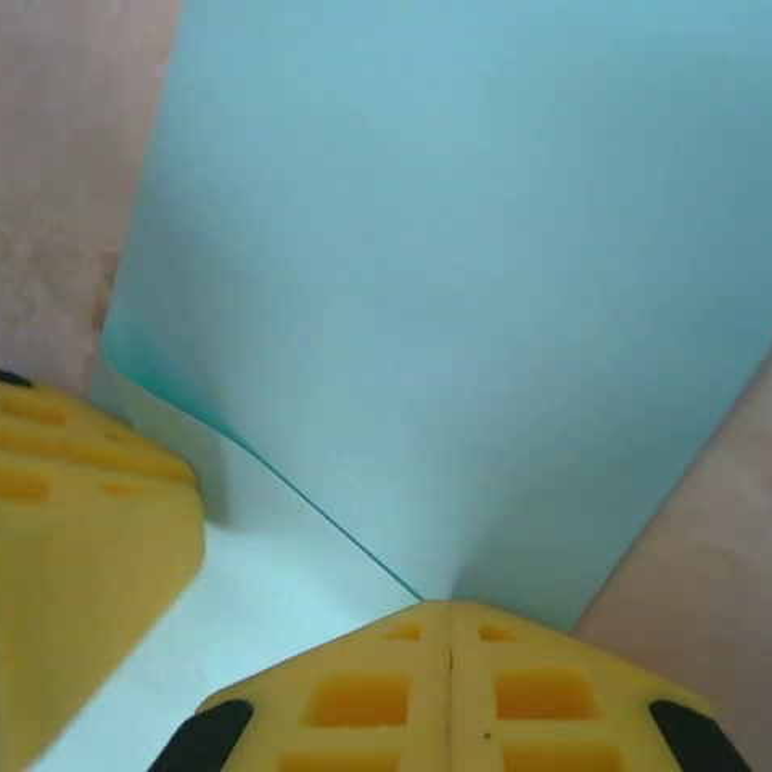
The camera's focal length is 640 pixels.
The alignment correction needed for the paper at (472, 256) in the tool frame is 0.002 metres to the right and 0.053 metres up.
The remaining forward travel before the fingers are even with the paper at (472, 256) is 0.011 metres.
